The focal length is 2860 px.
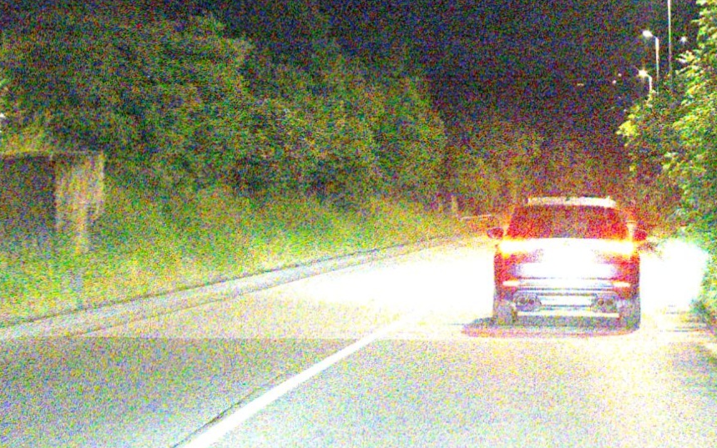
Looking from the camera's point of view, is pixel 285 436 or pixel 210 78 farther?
pixel 210 78

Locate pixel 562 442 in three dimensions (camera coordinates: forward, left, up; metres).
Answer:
(18.14, -1.29, -1.38)

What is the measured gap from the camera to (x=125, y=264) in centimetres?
3944

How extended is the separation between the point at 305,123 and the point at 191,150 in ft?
43.8

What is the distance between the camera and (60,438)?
60.2ft

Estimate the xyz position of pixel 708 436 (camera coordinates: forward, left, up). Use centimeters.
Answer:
(1856, -227, -138)

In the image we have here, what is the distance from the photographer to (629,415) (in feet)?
67.2

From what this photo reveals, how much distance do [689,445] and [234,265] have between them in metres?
29.4

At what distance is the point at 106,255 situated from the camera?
39021mm

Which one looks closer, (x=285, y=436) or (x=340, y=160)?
(x=285, y=436)

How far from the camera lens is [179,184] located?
5392cm

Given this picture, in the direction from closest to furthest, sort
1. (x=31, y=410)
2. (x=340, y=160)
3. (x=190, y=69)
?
(x=31, y=410) → (x=190, y=69) → (x=340, y=160)

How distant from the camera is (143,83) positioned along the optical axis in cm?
5110

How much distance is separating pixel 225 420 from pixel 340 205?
170ft

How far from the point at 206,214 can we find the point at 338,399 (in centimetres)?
2886

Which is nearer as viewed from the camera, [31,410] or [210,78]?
[31,410]

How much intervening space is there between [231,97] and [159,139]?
227cm

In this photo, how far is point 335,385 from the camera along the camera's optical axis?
23.7 m

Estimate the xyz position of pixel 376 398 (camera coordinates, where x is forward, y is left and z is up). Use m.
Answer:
(21.85, -0.13, -1.33)

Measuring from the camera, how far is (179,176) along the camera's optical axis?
177ft

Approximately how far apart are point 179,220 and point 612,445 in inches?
1117

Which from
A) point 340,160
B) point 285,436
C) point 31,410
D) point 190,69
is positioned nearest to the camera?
point 285,436

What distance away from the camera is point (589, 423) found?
19.6 metres
